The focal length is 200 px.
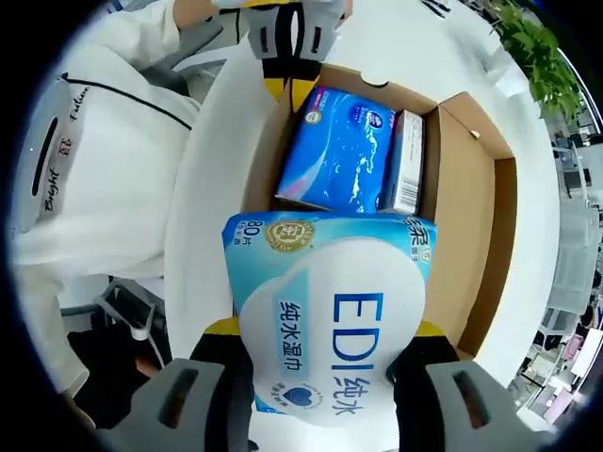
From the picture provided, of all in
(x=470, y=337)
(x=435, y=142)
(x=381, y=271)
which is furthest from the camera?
(x=470, y=337)

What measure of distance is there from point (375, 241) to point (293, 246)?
2.9 cm

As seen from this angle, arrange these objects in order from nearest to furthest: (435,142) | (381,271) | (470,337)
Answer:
(381,271) < (435,142) < (470,337)

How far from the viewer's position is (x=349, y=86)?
166 millimetres

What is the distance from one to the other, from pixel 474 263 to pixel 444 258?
0.08 meters

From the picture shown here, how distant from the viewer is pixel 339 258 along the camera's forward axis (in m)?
0.07

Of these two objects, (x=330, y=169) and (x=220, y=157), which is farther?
(x=220, y=157)

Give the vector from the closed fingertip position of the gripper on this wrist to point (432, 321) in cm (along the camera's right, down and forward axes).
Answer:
(11.0, 4.2, 4.1)

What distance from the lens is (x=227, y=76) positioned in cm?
21.7

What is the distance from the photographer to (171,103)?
0.20m

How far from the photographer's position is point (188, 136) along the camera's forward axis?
0.714 feet

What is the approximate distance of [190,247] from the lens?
0.723 ft

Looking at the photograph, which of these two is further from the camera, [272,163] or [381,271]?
[272,163]

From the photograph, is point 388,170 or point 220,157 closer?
point 388,170

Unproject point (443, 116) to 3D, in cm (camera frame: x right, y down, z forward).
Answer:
(13.4, -12.2, 15.6)

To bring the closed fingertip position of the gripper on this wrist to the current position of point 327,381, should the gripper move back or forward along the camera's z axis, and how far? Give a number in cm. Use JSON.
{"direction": "back", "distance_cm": 6.4}

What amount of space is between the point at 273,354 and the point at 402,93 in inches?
9.30

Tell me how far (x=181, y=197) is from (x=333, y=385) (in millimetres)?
268

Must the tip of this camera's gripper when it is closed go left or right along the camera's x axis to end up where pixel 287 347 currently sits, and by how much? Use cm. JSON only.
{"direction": "left", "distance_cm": 2.3}

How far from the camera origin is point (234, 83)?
21.9 cm

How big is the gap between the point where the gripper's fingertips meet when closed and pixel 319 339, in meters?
0.07

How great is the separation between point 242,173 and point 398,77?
0.21 metres

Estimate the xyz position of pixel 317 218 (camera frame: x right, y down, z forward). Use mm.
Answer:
(-1, -4, 79)

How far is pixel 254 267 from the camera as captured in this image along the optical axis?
2.86 inches

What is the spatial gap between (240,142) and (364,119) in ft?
0.51

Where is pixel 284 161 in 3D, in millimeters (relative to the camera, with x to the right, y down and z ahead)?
(-35, -70, 192)

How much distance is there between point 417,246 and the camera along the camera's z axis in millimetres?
70
